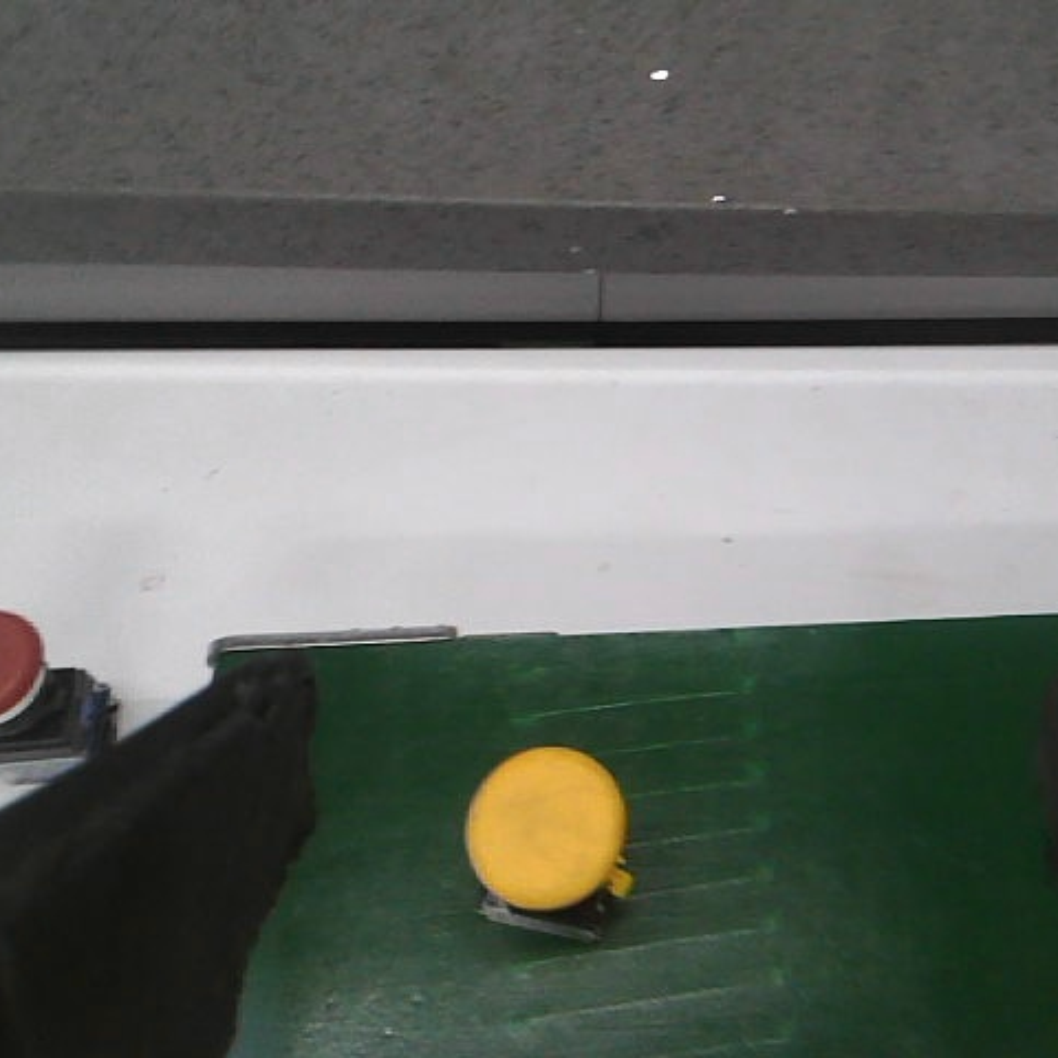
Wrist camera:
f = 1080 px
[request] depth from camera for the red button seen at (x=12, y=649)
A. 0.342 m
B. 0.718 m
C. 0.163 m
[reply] A. 0.342 m
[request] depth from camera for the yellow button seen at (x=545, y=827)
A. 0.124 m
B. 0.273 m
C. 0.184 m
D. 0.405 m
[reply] B. 0.273 m
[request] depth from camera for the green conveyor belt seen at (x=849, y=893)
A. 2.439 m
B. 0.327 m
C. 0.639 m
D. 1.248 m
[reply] B. 0.327 m
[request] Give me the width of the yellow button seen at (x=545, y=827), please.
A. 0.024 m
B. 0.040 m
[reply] B. 0.040 m
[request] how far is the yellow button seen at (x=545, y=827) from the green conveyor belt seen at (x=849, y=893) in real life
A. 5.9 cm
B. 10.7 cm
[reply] B. 10.7 cm
